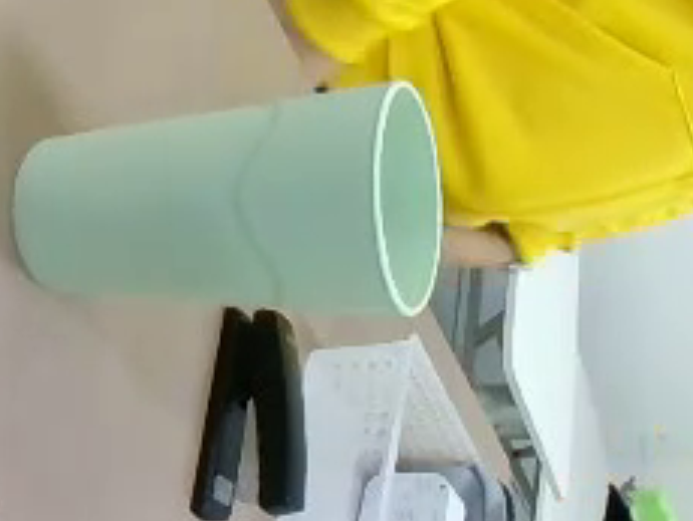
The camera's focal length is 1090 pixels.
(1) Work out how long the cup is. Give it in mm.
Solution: 176
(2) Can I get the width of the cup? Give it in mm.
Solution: 74
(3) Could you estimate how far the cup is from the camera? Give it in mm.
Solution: 393
